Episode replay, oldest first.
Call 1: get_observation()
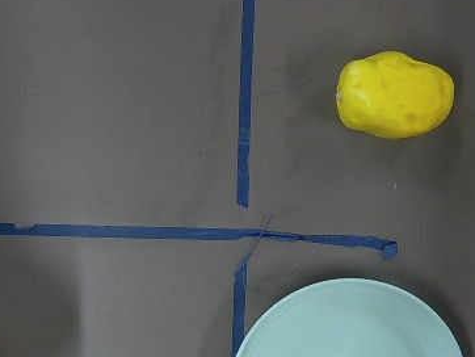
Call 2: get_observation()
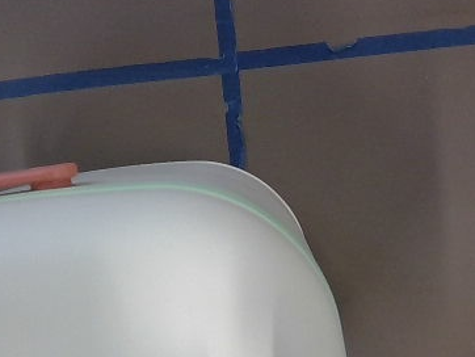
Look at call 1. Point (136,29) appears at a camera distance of 19.7 inches.
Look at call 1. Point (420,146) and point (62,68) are 12.0 inches apart.
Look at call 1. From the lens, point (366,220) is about 20.2 inches away.
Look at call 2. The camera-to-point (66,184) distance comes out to 8.5 inches.
